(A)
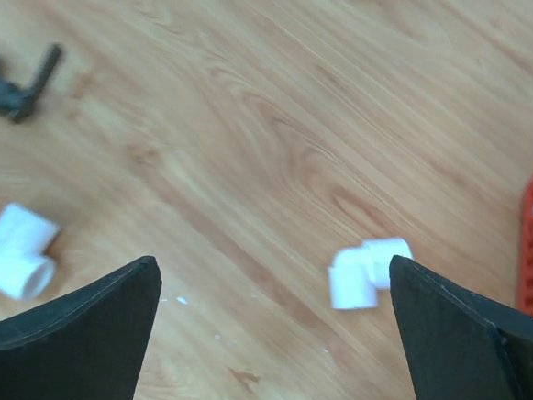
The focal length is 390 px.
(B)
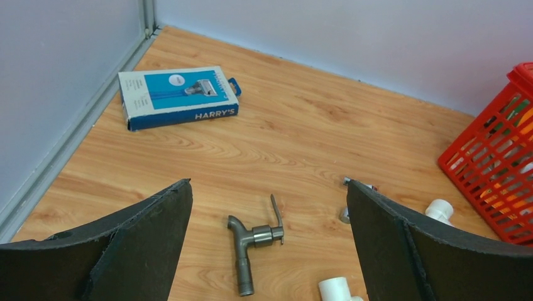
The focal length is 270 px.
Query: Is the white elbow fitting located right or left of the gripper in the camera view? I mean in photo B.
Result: Right
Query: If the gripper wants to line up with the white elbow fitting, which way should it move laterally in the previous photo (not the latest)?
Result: Left
